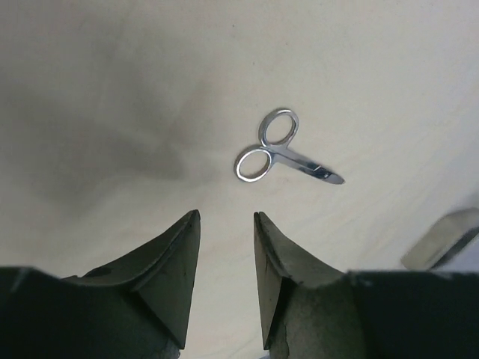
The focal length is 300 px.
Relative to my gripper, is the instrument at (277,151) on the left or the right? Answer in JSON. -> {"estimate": "right"}
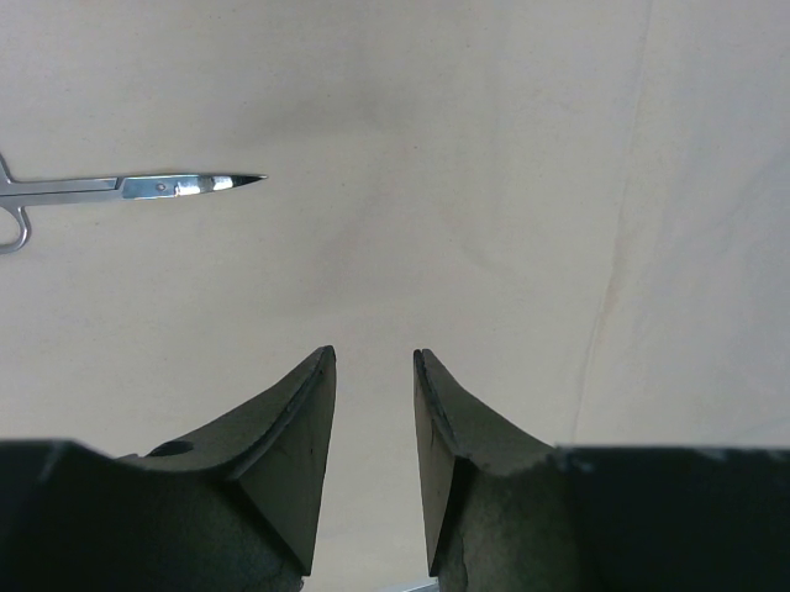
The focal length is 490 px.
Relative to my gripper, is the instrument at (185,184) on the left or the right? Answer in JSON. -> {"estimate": "left"}
